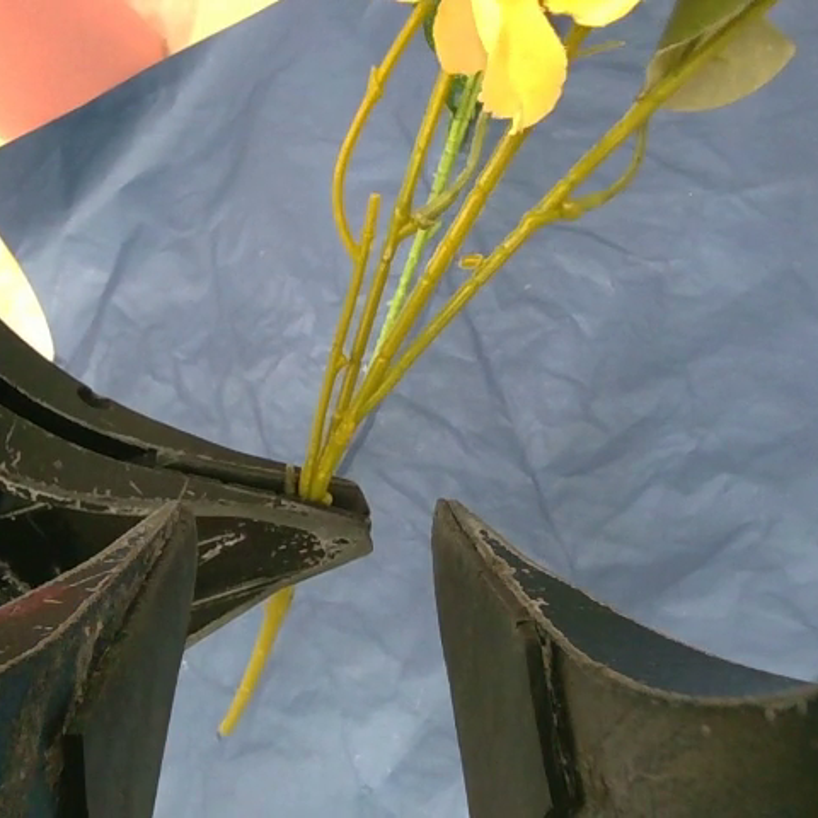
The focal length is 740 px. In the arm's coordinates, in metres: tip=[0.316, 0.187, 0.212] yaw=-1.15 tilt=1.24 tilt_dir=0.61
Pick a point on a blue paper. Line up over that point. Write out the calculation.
Blue paper: pixel (731, 401)
Going straight down, the gripper lands at: (530, 589)
Offset right in the image ≈ 0.086 m
Offset up in the image ≈ 0.068 m
Image right, in the arm's axes = (cos(yaw), sin(yaw)) = (cos(-1.15), sin(-1.15)) = (0.408, -0.913)
Image up, in the arm's axes = (-sin(yaw), cos(yaw)) = (0.913, 0.408)
Move = offset right × image right + offset up × image up = 0.086 × (0.408, -0.913) + 0.068 × (0.913, 0.408) = (0.097, -0.051) m
New position = tip + move = (0.316, 0.187) + (0.097, -0.051) = (0.413, 0.136) m
Distance to move = √(0.097² + (-0.051)²) = 0.110 m
Lined up to begin with (within 0.02 m)? 0.110 ≥ 0.02, so no
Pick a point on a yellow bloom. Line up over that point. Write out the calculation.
Yellow bloom: pixel (495, 38)
Going straight down, the gripper lands at: (530, 589)
Offset right in the image ≈ 0.051 m (as if seen from straight overhead; perspective puts the point's pixel left of the landing spot)
Offset up in the image ≈ 0.070 m
Image right, in the arm's axes = (cos(yaw), sin(yaw)) = (cos(-1.15), sin(-1.15)) = (0.408, -0.913)
Image up, in the arm's axes = (-sin(yaw), cos(yaw)) = (0.913, 0.408)
Move = offset right × image right + offset up × image up = 0.051 × (0.408, -0.913) + 0.070 × (0.913, 0.408) = (0.085, -0.018) m
New position = tip + move = (0.316, 0.187) + (0.085, -0.018) = (0.401, 0.169) m
Distance to move = √(0.085² + (-0.018)²) = 0.087 m
Lined up to begin with (within 0.02 m)? 0.087 ≥ 0.02, so no
